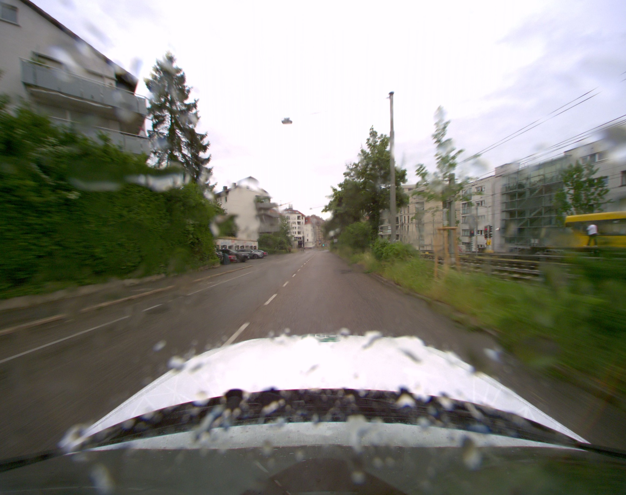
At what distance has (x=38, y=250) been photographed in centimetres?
696

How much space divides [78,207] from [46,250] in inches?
69.7

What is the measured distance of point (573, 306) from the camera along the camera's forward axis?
3.01 metres

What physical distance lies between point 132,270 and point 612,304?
45.5 feet

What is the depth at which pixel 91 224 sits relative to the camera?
8.58 m

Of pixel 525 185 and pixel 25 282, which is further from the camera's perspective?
pixel 525 185

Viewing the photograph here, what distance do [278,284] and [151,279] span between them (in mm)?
6768

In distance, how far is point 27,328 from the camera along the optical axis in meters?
5.06

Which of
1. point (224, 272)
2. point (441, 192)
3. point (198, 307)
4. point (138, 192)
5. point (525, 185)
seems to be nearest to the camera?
point (198, 307)

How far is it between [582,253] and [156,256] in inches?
571

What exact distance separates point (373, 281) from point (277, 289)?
4.10 metres

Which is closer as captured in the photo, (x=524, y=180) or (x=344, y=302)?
(x=344, y=302)

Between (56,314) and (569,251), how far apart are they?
10249 mm

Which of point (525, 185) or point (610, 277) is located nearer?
point (610, 277)

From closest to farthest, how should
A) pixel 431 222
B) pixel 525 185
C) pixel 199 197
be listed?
pixel 199 197 < pixel 525 185 < pixel 431 222

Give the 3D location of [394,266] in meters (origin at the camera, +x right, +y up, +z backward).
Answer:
(3.51, -0.91, -10.62)

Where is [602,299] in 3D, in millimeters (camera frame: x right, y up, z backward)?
(3681, -685, -3024)

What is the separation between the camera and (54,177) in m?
7.85

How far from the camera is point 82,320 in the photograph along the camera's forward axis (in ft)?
18.6

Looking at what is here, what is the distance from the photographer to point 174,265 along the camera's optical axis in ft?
44.0

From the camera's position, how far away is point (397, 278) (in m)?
8.55

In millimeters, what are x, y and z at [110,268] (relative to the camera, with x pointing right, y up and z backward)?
(-8217, -864, -9314)

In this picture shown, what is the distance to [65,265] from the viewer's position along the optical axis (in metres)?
7.65
